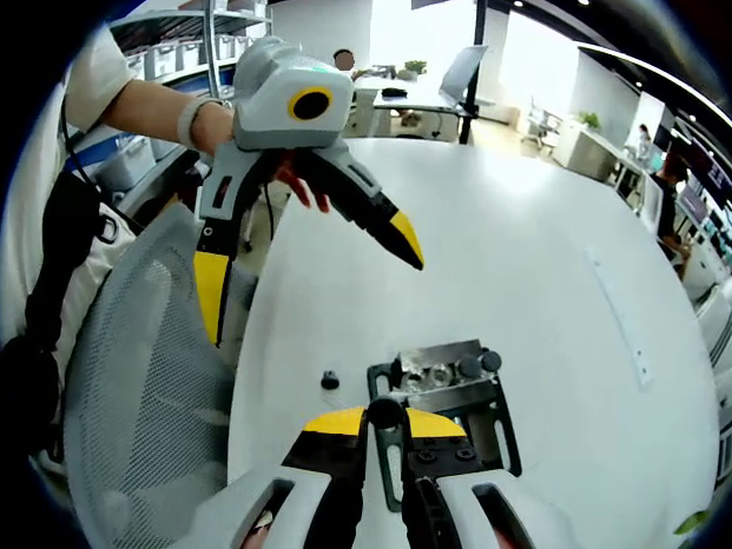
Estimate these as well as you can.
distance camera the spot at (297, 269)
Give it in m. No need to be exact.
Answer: 0.33 m
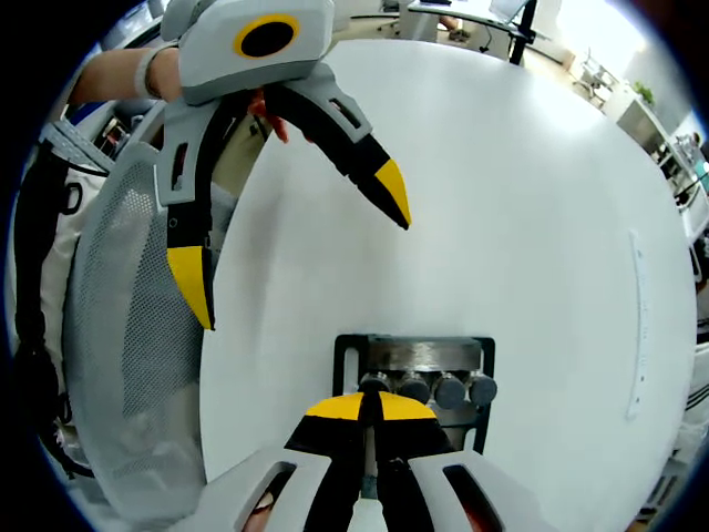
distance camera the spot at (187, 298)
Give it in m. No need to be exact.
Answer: 0.10 m
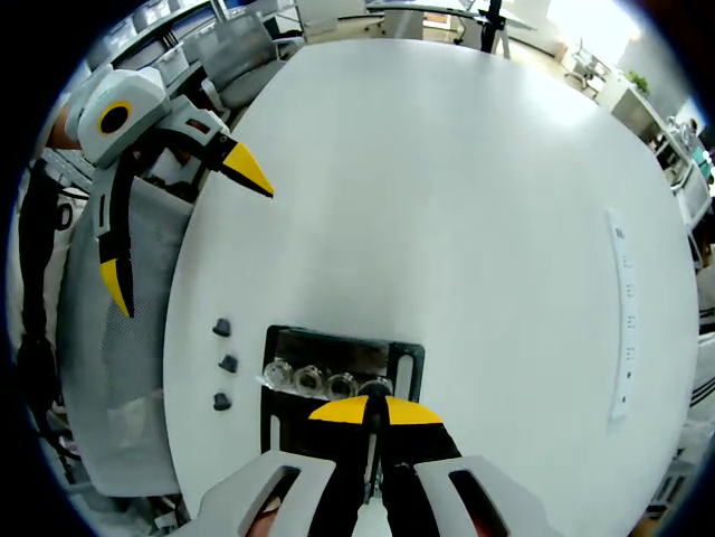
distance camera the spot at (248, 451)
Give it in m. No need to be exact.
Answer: 0.18 m
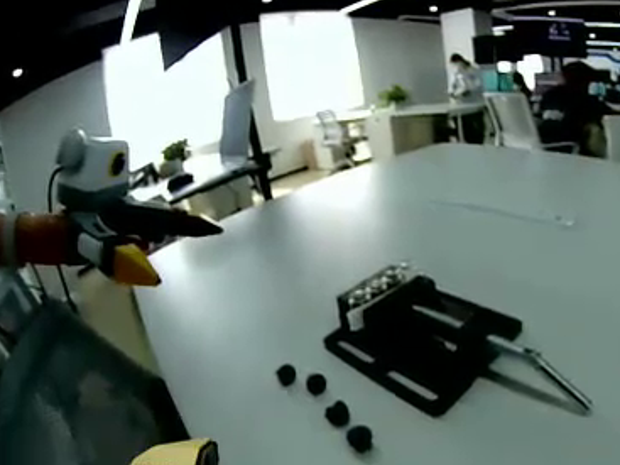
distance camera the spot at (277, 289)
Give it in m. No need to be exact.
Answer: 0.49 m
